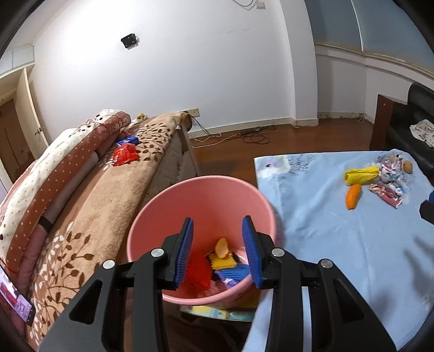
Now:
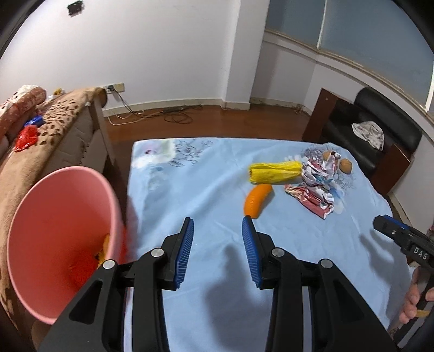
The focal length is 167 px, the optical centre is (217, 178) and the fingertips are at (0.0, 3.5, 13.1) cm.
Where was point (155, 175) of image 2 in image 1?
[281, 182]
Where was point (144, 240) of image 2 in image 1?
[287, 225]
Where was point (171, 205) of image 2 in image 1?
[299, 202]
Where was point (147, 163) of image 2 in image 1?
[272, 173]
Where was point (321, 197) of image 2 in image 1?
[393, 191]
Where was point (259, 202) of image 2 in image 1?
[355, 197]
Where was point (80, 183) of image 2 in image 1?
[213, 188]
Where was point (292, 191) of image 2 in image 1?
[374, 188]
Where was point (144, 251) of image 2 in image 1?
[289, 233]
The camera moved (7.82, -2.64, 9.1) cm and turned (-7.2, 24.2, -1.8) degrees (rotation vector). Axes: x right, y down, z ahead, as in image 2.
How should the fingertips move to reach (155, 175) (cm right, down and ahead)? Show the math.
Same point in image 1: (281, 182)
Lens distortion: too large to triangulate
Depth by eye ≈ 23.0 cm
Right of the camera ≈ -9.0 cm
Down from the camera ≈ -0.4 cm
Offset = (right, down, depth) − fingertips = (-9.0, -0.4, 23.0) − (0.0, 3.5, 13.1) = (-9.0, -3.9, 9.9) cm
Is that point where the fingertips would close? no
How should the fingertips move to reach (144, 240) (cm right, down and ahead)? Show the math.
Same point in image 1: (287, 225)
Lens distortion: too large to triangulate
Depth by eye ≈ 16.1 cm
Right of the camera ≈ -8.0 cm
Down from the camera ≈ 6.8 cm
Offset = (right, down, depth) − fingertips = (-8.0, 6.8, 16.1) − (0.0, 3.5, 13.1) = (-8.0, 3.3, 3.0) cm
Is that point where the fingertips would close? no
